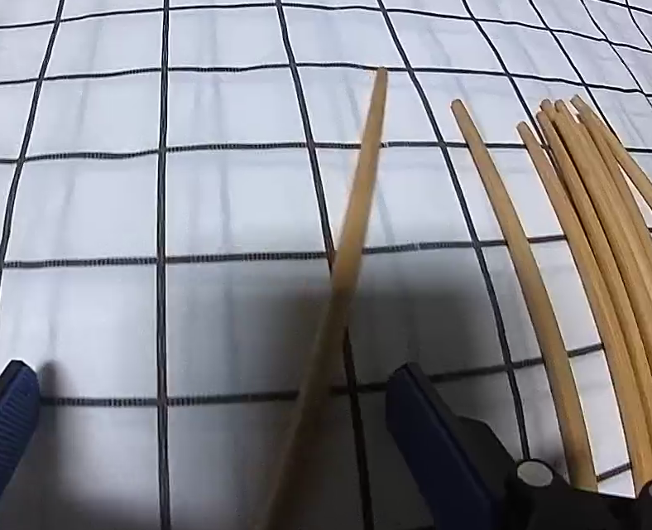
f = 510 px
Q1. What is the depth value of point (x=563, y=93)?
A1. 7.9 in

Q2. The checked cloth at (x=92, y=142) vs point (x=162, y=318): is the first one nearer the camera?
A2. no

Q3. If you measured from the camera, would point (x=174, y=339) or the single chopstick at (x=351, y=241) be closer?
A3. point (x=174, y=339)

